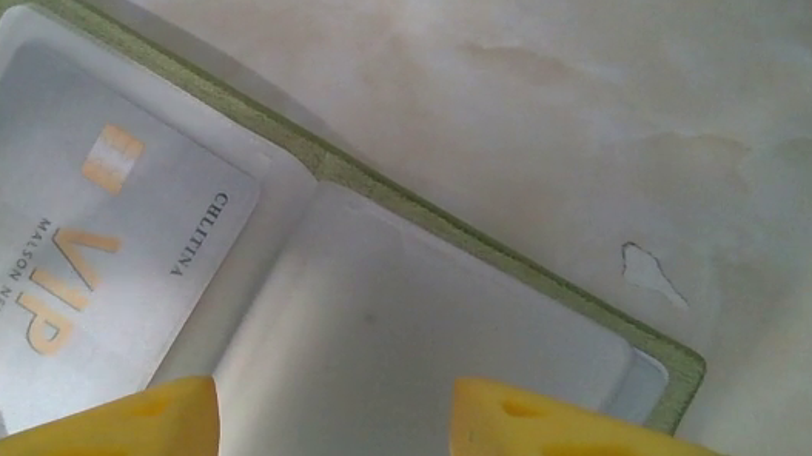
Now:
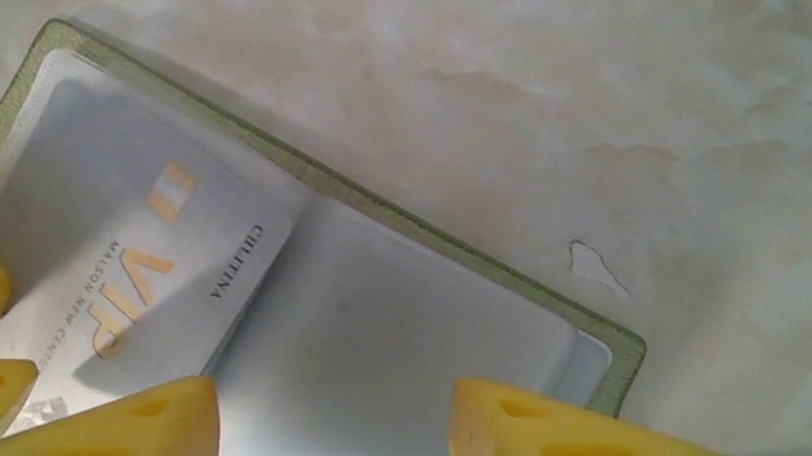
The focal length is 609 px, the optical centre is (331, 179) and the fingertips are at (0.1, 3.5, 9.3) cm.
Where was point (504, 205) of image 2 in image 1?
[549, 201]
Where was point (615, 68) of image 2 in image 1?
[682, 45]
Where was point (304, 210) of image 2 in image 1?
[307, 197]
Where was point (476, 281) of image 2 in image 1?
[519, 290]
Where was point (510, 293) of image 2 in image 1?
[557, 304]
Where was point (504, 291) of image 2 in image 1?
[550, 302]
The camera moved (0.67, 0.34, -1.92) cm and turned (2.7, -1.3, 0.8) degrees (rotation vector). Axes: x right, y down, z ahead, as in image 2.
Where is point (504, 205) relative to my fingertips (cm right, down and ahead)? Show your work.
Same point in image 1: (549, 201)
Lens distortion: small
Corrected for the turn = (549, 201) rotated by (-2.7, 1.3, -0.8) degrees = (566, 227)
Parallax in x = 566 - 504 = 62 px
Pixels from centre = 566 - 331 = 235 px
Depth = (focal length × move right - pixels from centre × move ahead) / parallax = (609 × 0.67 - 235 × (-1.92)) / 62 = (408.03 - (-451.2)) / 62 = 859.23 / 62 = 13.9 cm
Right of the camera = (x - centre x) × depth / focal length = (504 - 331) × 13.9 / 609 = 3.9 cm
Down from the camera = (y - centre y) × depth / focal length = (205 - 179) × 13.9 / 609 = 0.6 cm
Offset = (right, down, depth) - fingertips = (3.9, 0.6, 13.9) - (0.1, 3.5, 9.3) = (3.8, -2.9, 4.6) cm
Between the fingers? no
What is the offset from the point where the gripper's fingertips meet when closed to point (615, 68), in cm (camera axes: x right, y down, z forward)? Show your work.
Same point in image 1: (682, 45)
Lens distortion: small
Corrected for the turn = (682, 45) rotated by (-2.7, 1.3, -0.8) degrees = (695, 68)
Parallax in x = 695 - 615 = 80 px
Pixels from centre = 695 - 331 = 364 px
Depth = (focal length × move right - pixels from centre × move ahead) / parallax = (609 × 0.67 - 364 × (-1.92)) / 80 = (408.03 - (-698.88)) / 80 = 1106.91 / 80 = 13.8 cm
Right of the camera = (x - centre x) × depth / focal length = (615 - 331) × 13.8 / 609 = 6.4 cm
Down from the camera = (y - centre y) × depth / focal length = (68 - 179) × 13.8 / 609 = -2.5 cm
Offset = (right, down, depth) - fingertips = (6.4, -2.5, 13.8) - (0.1, 3.5, 9.3) = (6.3, -6.0, 4.5) cm
Between the fingers? no
